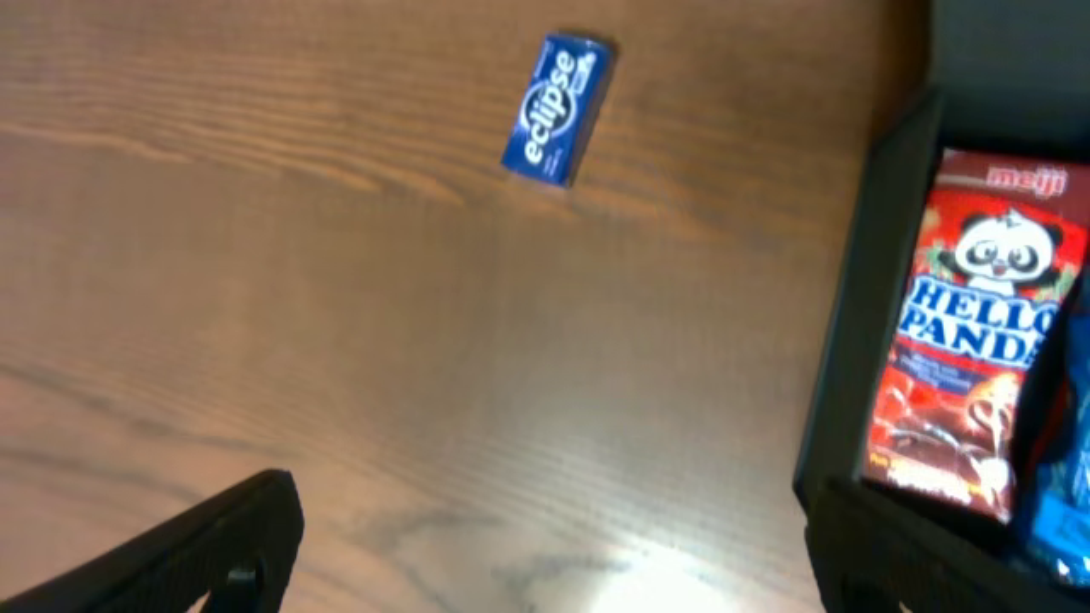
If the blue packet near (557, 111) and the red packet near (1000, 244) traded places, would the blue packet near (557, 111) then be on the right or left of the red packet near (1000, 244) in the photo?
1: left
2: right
2
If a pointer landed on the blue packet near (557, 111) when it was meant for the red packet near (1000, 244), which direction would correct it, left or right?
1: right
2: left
1
